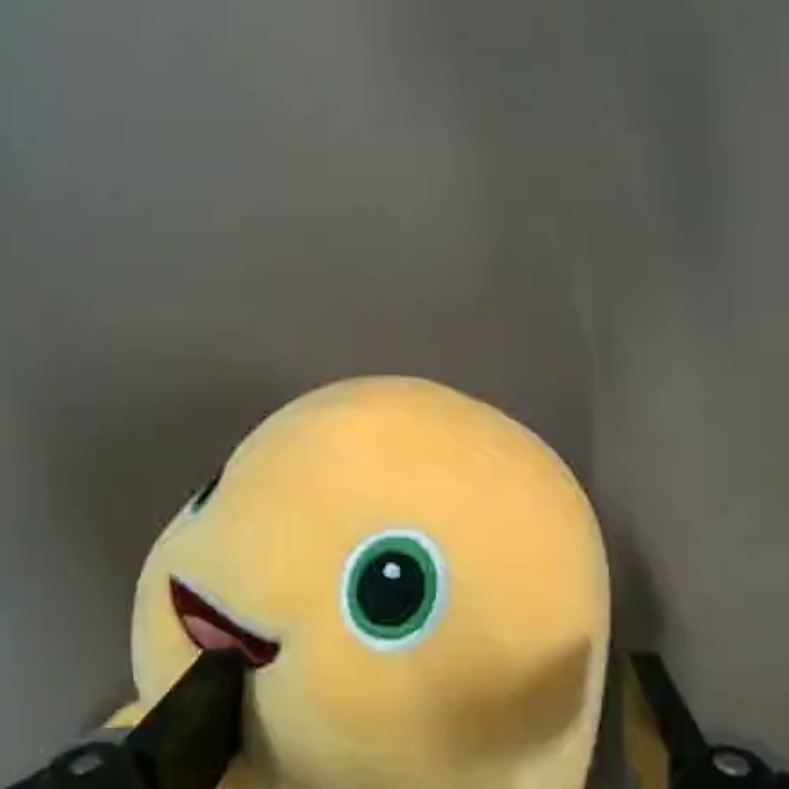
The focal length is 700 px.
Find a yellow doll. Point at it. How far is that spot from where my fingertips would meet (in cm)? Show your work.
Where the fingertips would meet: pixel (438, 669), depth ≈ 15.6 cm
Yellow doll: pixel (393, 548), depth ≈ 13.2 cm
Forward = object depth − fingertip depth = 13.2 − 15.6 = -2.4 cm
Right of the fingertips ≈ -0.7 cm
Down from the fingertips ≈ -3.1 cm
Distance = √(forward² + right² + down²) = √((-2.4)² + (-0.7)² + (-3.1)²) = 4.0 cm
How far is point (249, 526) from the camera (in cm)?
13.8
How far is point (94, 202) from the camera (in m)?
0.198
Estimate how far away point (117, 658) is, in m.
0.220
